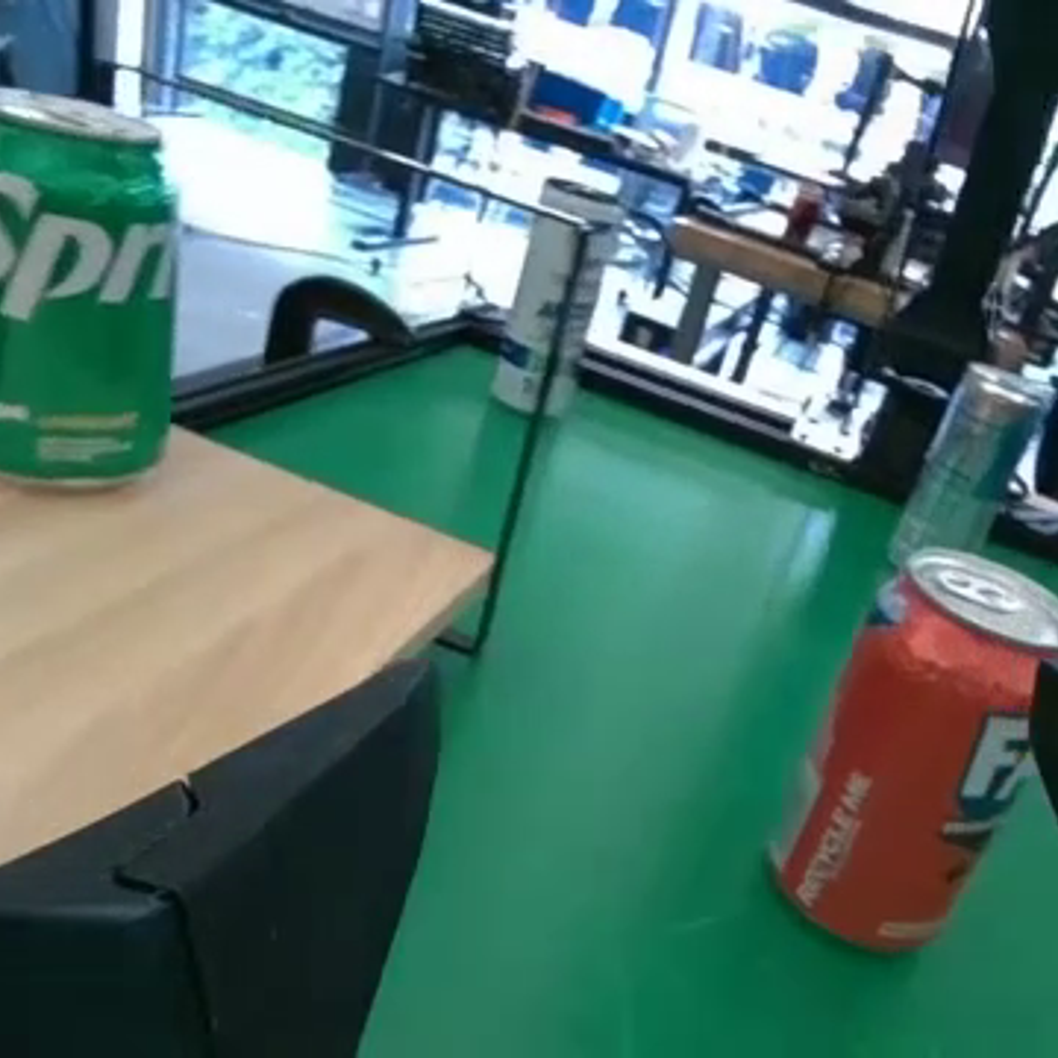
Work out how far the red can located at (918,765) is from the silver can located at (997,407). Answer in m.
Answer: 0.354m
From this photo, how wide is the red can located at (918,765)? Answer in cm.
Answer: 6.0cm
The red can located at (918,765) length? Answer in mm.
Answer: 134mm
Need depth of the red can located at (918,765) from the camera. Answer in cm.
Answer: 29.0cm
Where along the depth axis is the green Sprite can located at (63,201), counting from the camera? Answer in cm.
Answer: 28.9cm
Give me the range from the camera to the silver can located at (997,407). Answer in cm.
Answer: 58.3cm
